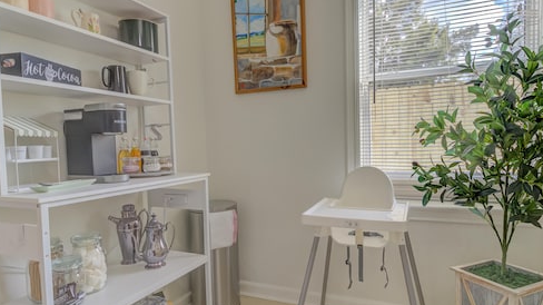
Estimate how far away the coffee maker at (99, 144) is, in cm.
135.8
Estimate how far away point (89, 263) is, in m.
1.296
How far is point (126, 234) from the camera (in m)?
1.580
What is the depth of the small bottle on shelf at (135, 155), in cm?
152.6
